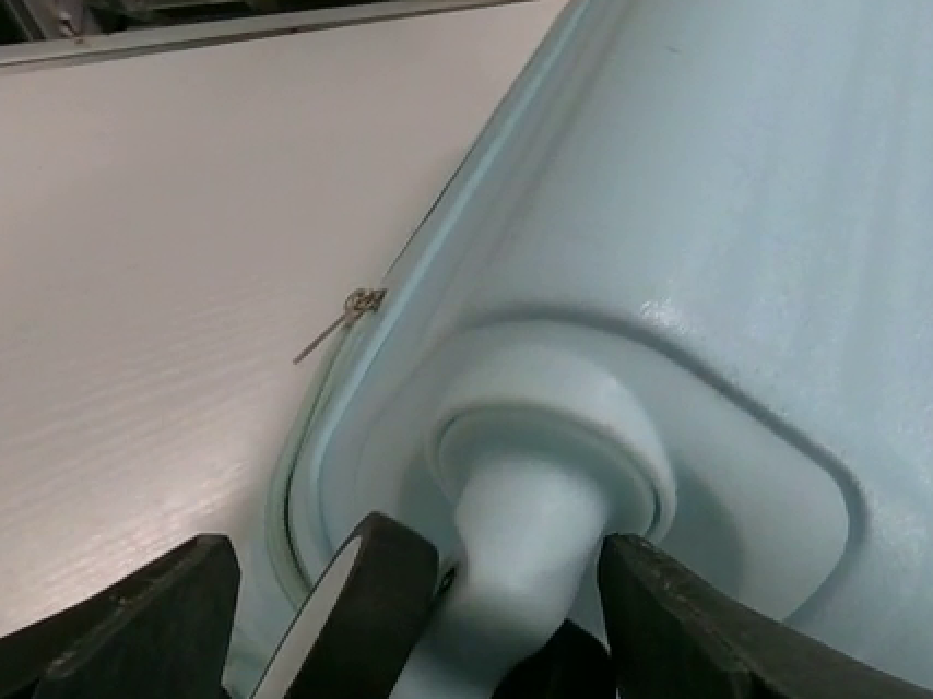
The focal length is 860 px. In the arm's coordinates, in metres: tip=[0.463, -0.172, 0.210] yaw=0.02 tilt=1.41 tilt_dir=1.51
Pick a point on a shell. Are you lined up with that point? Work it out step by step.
Shell: at (835, 204)
Spot straight below the gripper: (413, 548)
Error right in the image: about 0.073 m
Error up in the image: about 0.070 m
Image right, in the arm's axes = (cos(yaw), sin(yaw)) = (cos(0.02), sin(0.02)) = (1.000, 0.020)
Image up, in the arm's axes = (-sin(yaw), cos(yaw)) = (-0.020, 1.000)
Move = error right * image right + error up * image up = 0.073 * (1.000, 0.020) + 0.070 * (-0.020, 1.000) = (0.072, 0.071) m
Target = tip + move = (0.463, -0.172) + (0.072, 0.071) = (0.535, -0.101) m
Distance to move = sqrt(0.072^2 + 0.071^2) = 0.101 m
Lined up (within 0.02 m)? 0.101 >= 0.02, so no
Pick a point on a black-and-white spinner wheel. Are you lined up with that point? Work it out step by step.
Black-and-white spinner wheel: at (333, 673)
Spot straight below the gripper: (413, 548)
Error right in the image: about -0.016 m
Error up in the image: about -0.026 m
Image right, in the arm's axes = (cos(yaw), sin(yaw)) = (cos(0.02), sin(0.02)) = (1.000, 0.020)
Image up, in the arm's axes = (-sin(yaw), cos(yaw)) = (-0.020, 1.000)
Move = error right * image right + error up * image up = -0.016 * (1.000, 0.020) + (-0.026) * (-0.020, 1.000) = (-0.015, -0.026) m
Target = tip + move = (0.463, -0.172) + (-0.015, -0.026) = (0.448, -0.198) m
Distance to move = sqrt((-0.015)^2 + (-0.026)^2) = 0.030 m
Lined up (within 0.02 m)? 0.030 >= 0.02, so no
